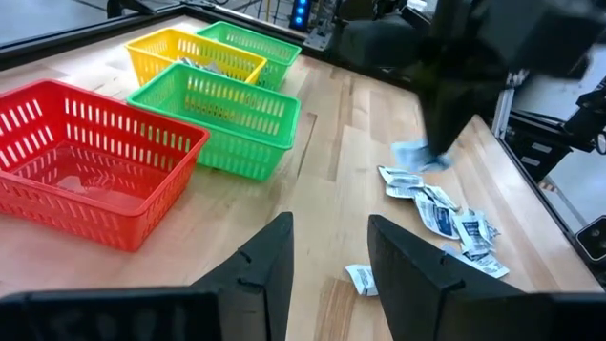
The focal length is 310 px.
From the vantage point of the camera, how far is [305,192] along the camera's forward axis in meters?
0.344

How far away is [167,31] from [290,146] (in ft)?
1.022

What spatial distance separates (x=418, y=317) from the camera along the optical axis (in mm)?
69

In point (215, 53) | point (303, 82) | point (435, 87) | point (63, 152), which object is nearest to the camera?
point (435, 87)

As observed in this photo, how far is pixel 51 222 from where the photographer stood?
225 millimetres

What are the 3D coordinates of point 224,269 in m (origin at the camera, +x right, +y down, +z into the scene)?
(-0.017, 0.021, 0.066)

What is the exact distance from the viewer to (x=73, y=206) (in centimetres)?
20.2

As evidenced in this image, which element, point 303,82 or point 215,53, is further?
point 303,82

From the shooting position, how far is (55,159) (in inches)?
11.15

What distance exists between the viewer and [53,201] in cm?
20.3

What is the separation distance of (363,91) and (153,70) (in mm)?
404

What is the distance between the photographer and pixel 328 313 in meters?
0.238

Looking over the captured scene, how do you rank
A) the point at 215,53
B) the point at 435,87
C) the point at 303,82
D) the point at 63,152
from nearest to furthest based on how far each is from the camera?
the point at 435,87, the point at 63,152, the point at 215,53, the point at 303,82

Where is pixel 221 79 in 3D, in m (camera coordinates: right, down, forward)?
(-0.098, -0.109, 0.374)

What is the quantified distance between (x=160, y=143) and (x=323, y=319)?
211mm

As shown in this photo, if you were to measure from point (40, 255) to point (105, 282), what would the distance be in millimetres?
51

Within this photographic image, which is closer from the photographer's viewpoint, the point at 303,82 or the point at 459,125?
the point at 459,125

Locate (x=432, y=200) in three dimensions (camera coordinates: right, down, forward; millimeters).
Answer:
(161, 37, 379)

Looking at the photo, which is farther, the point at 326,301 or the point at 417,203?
the point at 417,203

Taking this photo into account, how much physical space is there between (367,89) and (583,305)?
0.661m

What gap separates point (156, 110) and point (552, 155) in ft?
2.879

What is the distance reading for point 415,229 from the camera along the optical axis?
0.339 m

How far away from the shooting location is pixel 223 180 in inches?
12.77
